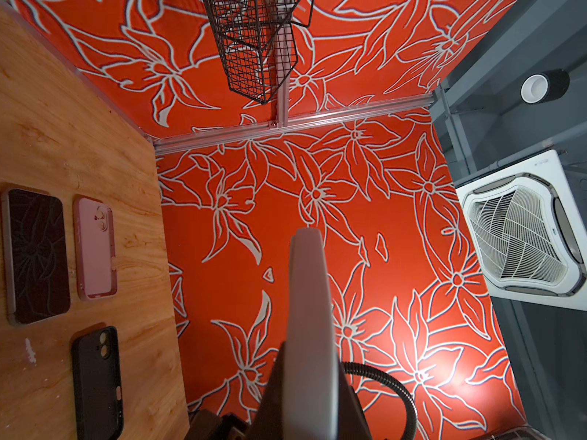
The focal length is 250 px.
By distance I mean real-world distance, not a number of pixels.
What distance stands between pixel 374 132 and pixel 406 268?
44.1 centimetres

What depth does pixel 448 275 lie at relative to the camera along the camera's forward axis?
784mm

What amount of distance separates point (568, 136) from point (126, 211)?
7.281 feet

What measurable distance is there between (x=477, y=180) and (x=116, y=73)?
8.038 feet

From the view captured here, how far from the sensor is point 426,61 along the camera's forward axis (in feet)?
2.212

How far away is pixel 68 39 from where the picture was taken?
0.429 metres

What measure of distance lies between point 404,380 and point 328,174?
63.1 centimetres

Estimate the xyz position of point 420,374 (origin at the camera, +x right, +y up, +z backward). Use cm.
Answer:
(38.2, -43.2, -74.3)

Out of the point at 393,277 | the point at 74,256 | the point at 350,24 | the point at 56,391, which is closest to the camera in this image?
the point at 56,391

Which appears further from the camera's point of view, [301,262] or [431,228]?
[431,228]

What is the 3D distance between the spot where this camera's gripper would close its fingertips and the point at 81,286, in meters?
0.417

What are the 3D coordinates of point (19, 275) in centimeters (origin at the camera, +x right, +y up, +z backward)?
(-30.5, -5.8, -28.9)

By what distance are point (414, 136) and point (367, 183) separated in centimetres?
24.1

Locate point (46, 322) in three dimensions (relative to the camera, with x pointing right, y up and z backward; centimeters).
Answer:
(-30.3, -11.7, -31.9)

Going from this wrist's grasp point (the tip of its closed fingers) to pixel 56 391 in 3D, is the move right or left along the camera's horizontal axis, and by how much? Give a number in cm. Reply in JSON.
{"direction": "left", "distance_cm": 28.9}

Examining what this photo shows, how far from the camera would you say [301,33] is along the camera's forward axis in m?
0.506

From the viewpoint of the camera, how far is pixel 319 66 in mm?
612

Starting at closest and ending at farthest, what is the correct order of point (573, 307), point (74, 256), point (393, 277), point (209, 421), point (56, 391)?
1. point (209, 421)
2. point (56, 391)
3. point (74, 256)
4. point (393, 277)
5. point (573, 307)

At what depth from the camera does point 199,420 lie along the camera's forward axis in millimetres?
201

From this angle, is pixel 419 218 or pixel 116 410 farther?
pixel 419 218

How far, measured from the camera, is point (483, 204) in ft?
6.543

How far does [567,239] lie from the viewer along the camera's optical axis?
58.07 inches

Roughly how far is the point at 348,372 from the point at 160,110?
2.281 feet

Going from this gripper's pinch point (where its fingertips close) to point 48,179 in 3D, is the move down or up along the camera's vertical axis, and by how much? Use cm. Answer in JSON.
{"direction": "up", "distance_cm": 10.1}

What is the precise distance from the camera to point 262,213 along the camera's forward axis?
31.16 inches

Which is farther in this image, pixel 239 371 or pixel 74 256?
pixel 239 371

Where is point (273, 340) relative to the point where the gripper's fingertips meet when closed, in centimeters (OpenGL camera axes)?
(-5.9, -28.3, -64.5)
